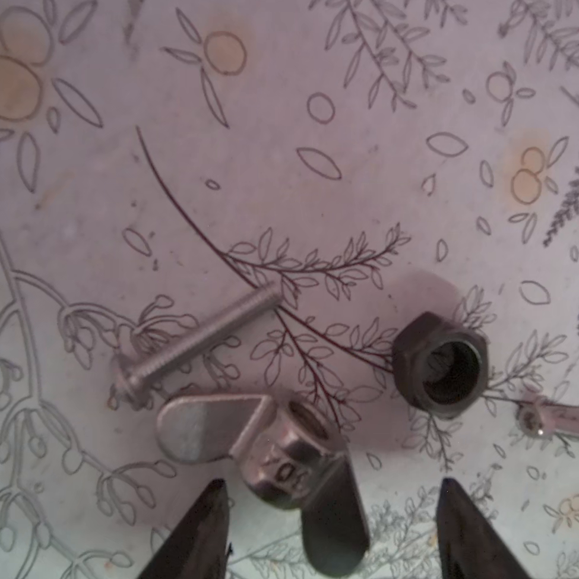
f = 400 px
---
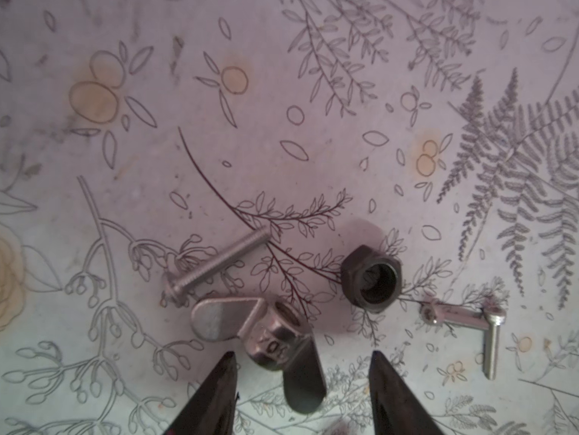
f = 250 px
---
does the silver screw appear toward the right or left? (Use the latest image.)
Left
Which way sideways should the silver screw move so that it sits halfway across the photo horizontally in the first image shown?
Right
